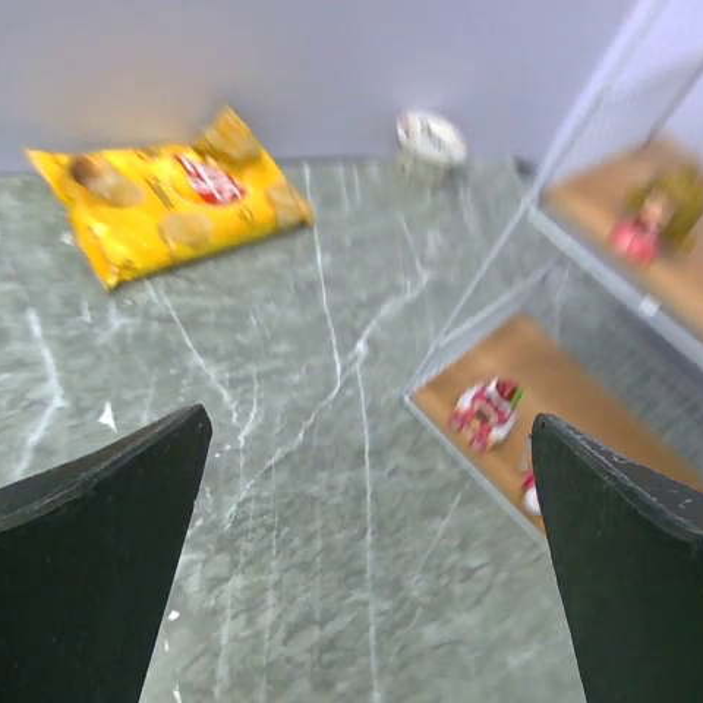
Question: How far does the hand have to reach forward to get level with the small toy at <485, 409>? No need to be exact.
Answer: 200 millimetres

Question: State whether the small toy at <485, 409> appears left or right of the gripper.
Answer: right

